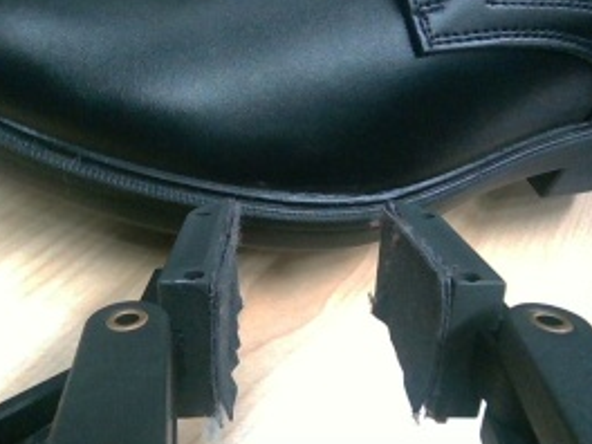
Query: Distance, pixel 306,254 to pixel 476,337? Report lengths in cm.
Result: 9.9
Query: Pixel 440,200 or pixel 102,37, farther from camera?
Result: pixel 440,200
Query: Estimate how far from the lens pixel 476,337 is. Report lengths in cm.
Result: 7.8
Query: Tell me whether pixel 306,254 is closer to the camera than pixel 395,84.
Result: Nope.
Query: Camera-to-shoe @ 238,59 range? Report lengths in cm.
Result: 12.7
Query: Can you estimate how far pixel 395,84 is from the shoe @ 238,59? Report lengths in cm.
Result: 4.3
